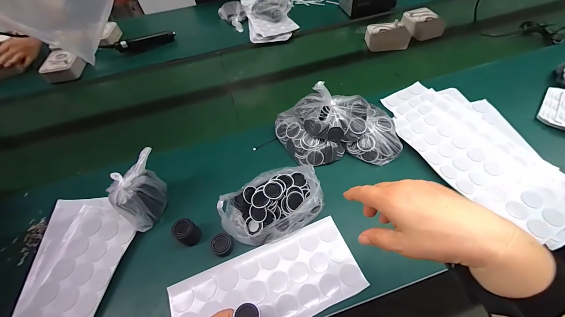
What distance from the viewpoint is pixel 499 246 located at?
18.1 centimetres

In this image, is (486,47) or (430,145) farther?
(486,47)

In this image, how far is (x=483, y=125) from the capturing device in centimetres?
57.2

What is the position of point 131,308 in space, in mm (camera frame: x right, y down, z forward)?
(-266, 265, 419)

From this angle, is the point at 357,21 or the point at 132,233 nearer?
the point at 132,233

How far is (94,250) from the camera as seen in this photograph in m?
0.465

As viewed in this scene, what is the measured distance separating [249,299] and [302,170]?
0.841ft

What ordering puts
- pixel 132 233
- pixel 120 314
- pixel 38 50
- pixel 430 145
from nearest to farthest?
pixel 120 314
pixel 132 233
pixel 430 145
pixel 38 50

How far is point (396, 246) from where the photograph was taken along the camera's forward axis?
231 millimetres

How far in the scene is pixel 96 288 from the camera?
42.5 centimetres

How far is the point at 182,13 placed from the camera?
1177mm

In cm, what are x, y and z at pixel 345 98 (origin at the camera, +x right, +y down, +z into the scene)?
(14.2, -13.4, 53.3)

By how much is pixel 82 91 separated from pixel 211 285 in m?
0.784

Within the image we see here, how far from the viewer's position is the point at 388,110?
62.7 centimetres

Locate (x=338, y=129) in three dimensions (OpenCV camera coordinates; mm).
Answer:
(124, -63, 521)

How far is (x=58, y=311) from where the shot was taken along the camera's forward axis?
41.4 cm

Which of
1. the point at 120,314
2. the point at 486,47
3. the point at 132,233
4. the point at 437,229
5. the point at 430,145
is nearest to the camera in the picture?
the point at 437,229

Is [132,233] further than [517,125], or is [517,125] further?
[517,125]

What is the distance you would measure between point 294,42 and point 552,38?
0.817 m

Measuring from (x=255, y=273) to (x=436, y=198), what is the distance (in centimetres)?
33.9

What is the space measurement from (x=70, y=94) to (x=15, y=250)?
51.5cm

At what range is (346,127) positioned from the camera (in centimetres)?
52.2

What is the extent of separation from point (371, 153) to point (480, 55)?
0.563 meters
